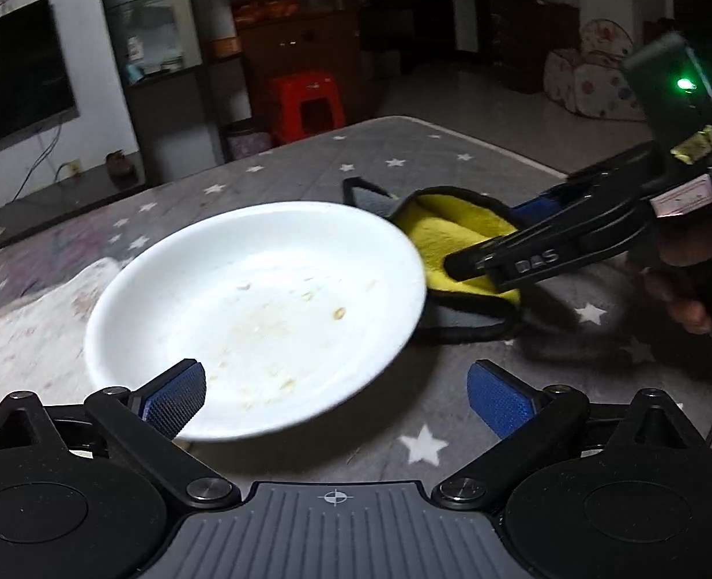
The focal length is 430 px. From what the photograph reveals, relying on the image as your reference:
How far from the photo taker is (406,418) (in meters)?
0.223

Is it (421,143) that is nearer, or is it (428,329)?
(428,329)

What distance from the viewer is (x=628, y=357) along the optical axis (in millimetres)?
231

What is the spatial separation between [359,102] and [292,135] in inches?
26.08

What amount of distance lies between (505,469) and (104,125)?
2397 mm

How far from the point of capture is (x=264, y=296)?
1.010 ft

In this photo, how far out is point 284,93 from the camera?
194.6cm

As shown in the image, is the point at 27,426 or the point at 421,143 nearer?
the point at 27,426

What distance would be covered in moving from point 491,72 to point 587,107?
1633 millimetres

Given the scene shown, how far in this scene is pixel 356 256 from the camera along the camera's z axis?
0.310 m

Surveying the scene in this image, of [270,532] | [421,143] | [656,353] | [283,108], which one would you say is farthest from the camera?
[283,108]

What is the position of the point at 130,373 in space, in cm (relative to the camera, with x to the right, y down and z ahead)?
(-13.5, 5.3, 23.2)

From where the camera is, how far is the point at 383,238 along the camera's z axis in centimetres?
29.0

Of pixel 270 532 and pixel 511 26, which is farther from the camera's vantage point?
pixel 511 26

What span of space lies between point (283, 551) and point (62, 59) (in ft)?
7.773

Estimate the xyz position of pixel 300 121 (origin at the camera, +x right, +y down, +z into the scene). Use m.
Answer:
(-0.276, -0.838, 2.027)

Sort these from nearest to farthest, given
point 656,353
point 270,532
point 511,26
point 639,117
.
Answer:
1. point 270,532
2. point 656,353
3. point 639,117
4. point 511,26

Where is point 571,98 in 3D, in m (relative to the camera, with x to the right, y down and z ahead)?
(1.609, -1.367, 2.660)

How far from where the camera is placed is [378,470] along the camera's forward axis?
0.654 feet

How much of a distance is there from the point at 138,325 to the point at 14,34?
86.73 inches

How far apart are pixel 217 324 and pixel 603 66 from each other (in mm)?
3247

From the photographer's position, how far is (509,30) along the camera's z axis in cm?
312.6

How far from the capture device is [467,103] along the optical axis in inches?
121.08
